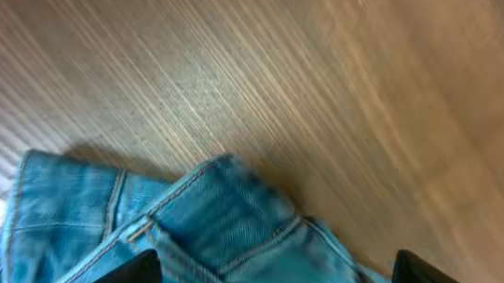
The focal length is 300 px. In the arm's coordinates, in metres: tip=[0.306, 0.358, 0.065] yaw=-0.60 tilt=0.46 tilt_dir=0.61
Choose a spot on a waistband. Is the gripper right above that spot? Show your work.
Waistband: pixel (214, 241)
Going straight down, the gripper lands at: (257, 218)
Offset right in the image ≈ -0.022 m
Offset up in the image ≈ -0.012 m
Image right, in the arm's axes = (cos(yaw), sin(yaw)) = (cos(-0.60), sin(-0.60)) = (0.825, -0.565)
Image up, in the arm's axes = (-sin(yaw), cos(yaw)) = (0.565, 0.825)
Move = offset right × image right + offset up × image up = -0.022 × (0.825, -0.565) + (-0.012) × (0.565, 0.825) = (-0.025, 0.003) m
Goal = tip + move = (0.306, 0.358) + (-0.025, 0.003) = (0.281, 0.361) m
Distance to move = √((-0.025)² + 0.003²) = 0.025 m
Lined up (within 0.02 m)? 0.025 ≥ 0.02, so no
